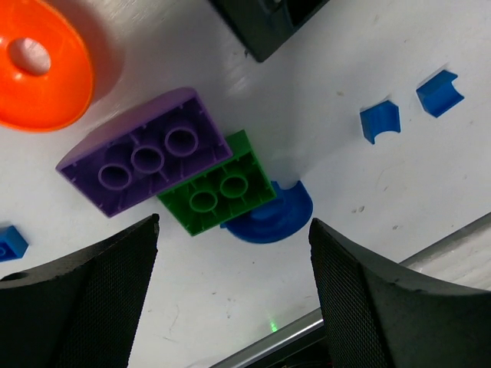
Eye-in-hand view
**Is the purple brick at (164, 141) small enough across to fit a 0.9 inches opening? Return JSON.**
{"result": false}

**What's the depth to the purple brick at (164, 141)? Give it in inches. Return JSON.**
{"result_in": 4.7}

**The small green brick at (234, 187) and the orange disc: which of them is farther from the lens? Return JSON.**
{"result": "small green brick"}

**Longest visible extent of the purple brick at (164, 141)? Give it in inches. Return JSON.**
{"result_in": 2.5}

